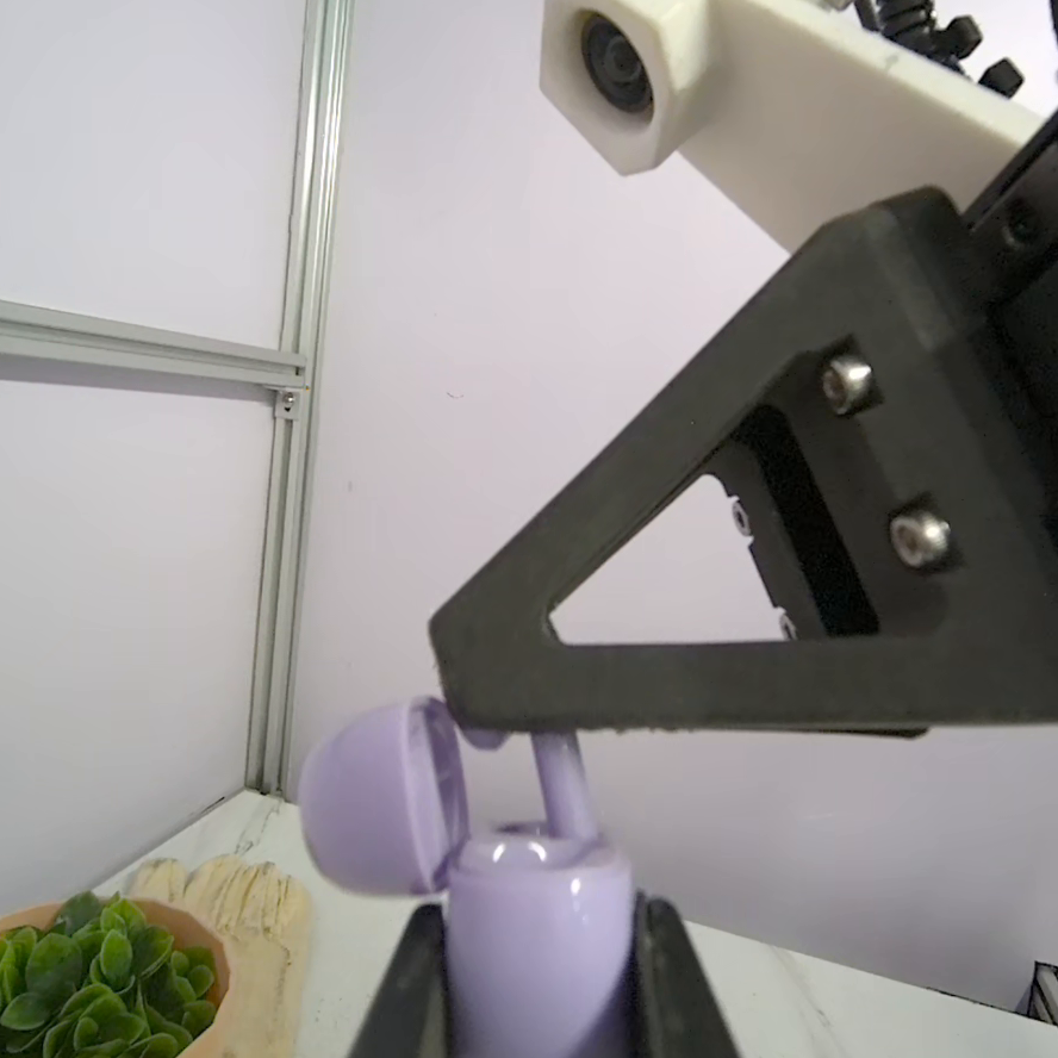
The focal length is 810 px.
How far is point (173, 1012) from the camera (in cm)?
36.1
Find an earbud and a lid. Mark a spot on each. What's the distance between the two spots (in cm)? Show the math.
Earbud: at (560, 788), depth ≈ 9.6 cm
Lid: at (378, 807), depth ≈ 8.8 cm
Offset in the image plane ≈ 2.0 cm
Depth offset = 9.6 − 8.8 = 0.8 cm
Distance = √(offset in the image plane² + depth offset²) = √(2.0² + 0.8²) = 2.2 cm
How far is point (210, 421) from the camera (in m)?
0.698
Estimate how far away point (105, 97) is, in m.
0.551
